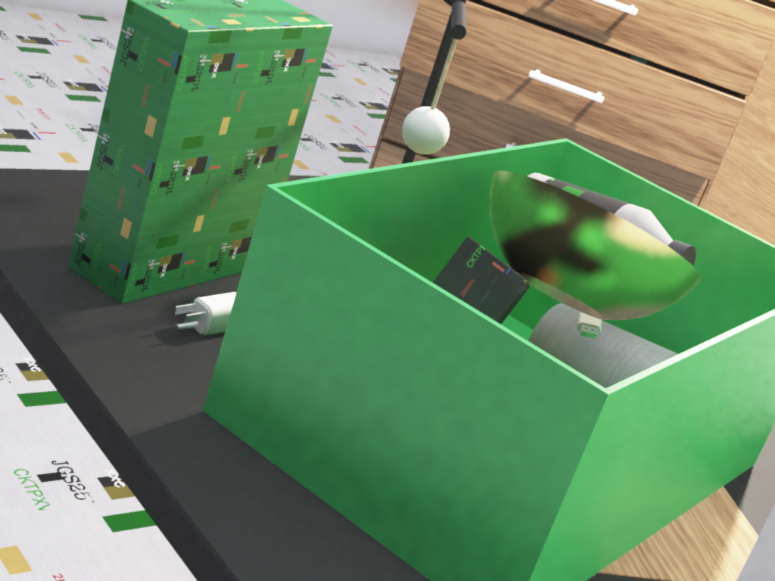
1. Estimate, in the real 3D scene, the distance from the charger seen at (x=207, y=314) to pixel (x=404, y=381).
~24 cm
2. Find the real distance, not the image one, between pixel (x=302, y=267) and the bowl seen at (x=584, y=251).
~20 cm
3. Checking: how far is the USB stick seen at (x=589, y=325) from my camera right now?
~103 cm
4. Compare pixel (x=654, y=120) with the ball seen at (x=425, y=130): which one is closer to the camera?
The ball seen at (x=425, y=130)
